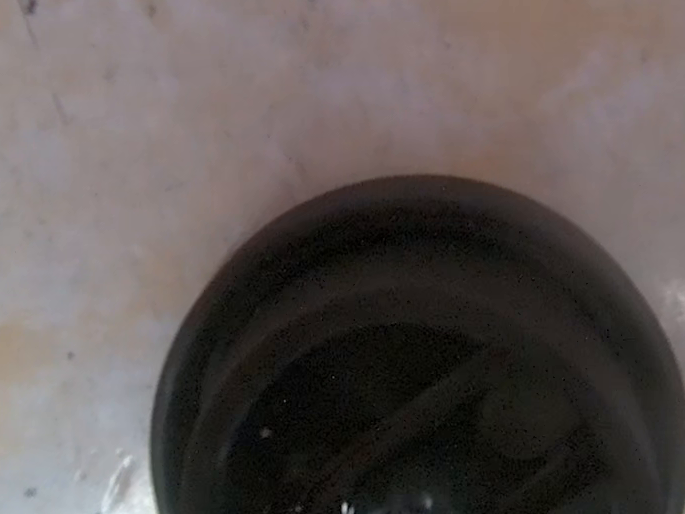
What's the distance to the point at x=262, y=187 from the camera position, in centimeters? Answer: 11
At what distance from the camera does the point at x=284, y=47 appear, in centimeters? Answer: 11
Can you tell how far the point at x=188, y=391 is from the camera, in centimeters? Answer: 11
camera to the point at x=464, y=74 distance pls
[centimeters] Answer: 10
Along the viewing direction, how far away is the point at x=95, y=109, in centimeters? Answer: 11
